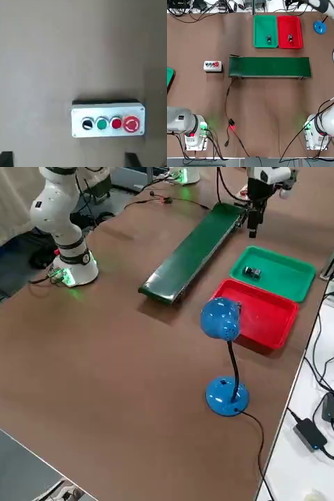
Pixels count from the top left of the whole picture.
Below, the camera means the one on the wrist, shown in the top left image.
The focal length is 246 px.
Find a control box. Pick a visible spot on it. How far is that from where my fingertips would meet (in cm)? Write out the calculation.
Where the fingertips would meet: at (70, 160), depth ≈ 15.6 cm
Control box: at (107, 118), depth ≈ 56.3 cm
Ahead = object depth - fingertip depth = 56.3 - 15.6 = 40.7 cm
Right of the fingertips ≈ 6.4 cm
Down from the fingertips ≈ 3.6 cm
Total distance = √(ahead² + right² + down²) = √(40.7² + 6.4² + 3.6²) = 41.4 cm
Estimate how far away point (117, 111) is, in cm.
56.3
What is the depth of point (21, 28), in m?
0.59
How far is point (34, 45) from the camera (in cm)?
59.7
